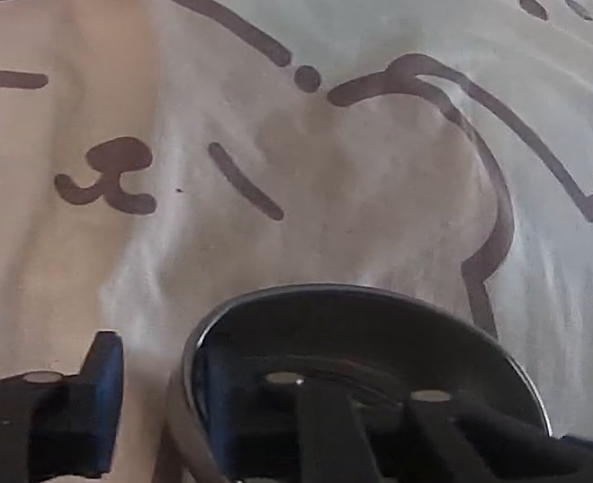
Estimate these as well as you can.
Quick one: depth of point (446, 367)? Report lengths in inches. around 8 inches
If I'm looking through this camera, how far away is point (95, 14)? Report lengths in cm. around 25 centimeters
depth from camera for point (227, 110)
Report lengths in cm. around 26 centimeters
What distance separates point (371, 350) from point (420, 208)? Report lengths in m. around 0.09 meters
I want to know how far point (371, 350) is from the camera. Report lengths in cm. around 21 centimeters
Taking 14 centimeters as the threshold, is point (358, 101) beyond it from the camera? yes
